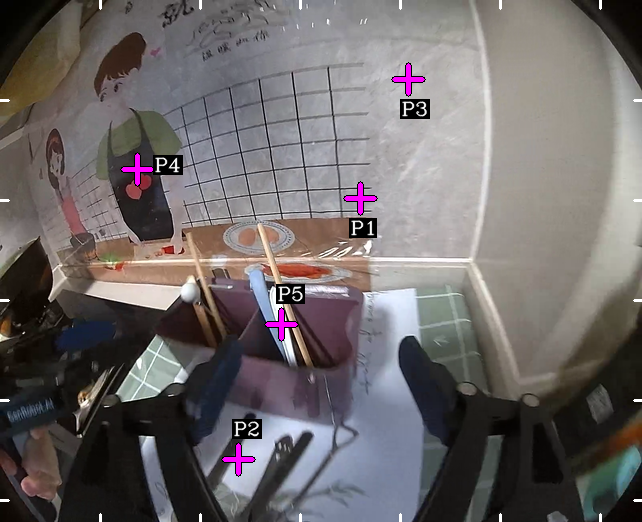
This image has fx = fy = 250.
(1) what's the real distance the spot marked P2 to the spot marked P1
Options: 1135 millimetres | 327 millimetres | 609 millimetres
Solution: 327 millimetres
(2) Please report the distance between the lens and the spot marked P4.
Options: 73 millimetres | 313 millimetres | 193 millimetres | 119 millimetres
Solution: 313 millimetres
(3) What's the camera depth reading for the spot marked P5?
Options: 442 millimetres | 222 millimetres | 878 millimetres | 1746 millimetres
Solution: 222 millimetres
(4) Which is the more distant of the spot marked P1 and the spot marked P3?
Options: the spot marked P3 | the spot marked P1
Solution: the spot marked P1
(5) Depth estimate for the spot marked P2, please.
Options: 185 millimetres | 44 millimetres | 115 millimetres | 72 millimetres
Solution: 185 millimetres
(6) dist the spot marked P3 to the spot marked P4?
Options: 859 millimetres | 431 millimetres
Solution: 431 millimetres
